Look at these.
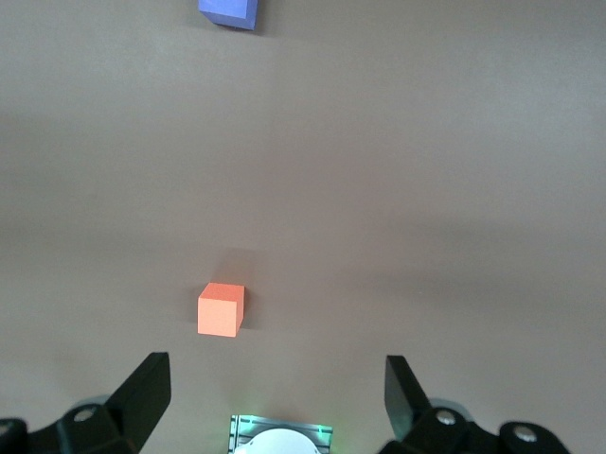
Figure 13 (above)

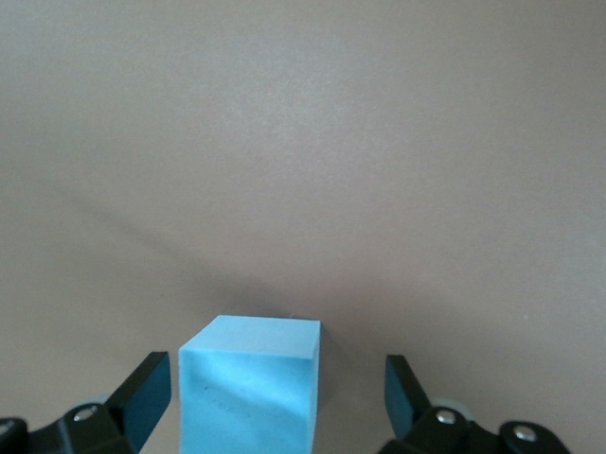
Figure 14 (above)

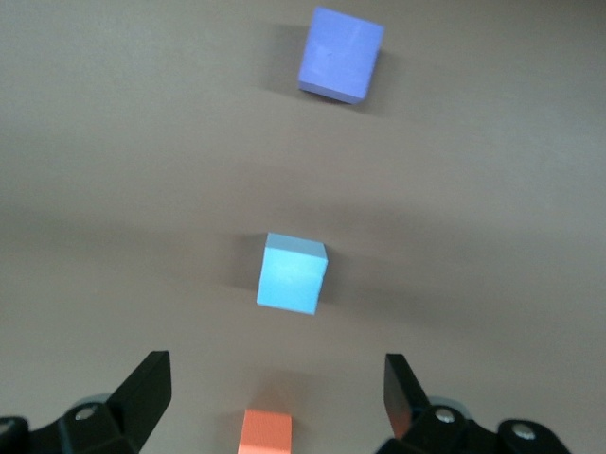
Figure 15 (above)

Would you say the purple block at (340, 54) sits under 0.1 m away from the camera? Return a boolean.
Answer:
False
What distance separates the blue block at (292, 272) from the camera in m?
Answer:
Approximately 0.363 m
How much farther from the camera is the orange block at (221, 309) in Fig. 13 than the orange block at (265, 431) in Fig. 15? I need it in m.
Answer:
0.125 m
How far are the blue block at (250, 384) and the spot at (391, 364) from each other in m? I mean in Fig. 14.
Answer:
Approximately 0.062 m
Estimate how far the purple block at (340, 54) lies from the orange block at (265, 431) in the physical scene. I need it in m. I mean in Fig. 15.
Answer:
Approximately 0.424 m
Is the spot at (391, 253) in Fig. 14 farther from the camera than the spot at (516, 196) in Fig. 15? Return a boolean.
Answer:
False
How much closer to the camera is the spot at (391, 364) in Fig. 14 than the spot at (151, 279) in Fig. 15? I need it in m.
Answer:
0.284 m
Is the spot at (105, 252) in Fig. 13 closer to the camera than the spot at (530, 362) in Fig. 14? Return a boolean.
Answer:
False
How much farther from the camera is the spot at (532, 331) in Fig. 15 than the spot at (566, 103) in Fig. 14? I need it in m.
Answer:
0.253 m
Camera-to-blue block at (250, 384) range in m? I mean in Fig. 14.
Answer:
Approximately 0.158 m
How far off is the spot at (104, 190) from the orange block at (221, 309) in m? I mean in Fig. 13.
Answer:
Approximately 0.265 m
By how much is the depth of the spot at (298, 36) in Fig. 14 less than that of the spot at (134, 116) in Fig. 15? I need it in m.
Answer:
0.163 m
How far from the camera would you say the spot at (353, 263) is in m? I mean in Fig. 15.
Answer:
Approximately 0.425 m
